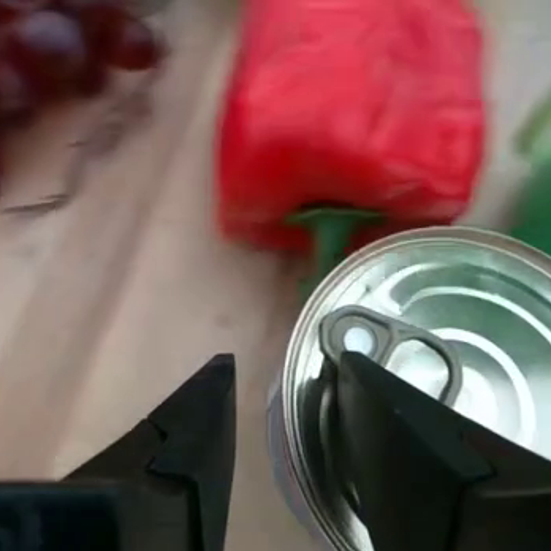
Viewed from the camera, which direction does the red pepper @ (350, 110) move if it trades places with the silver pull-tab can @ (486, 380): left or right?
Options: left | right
right
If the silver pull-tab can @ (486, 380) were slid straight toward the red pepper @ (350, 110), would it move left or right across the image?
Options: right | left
left
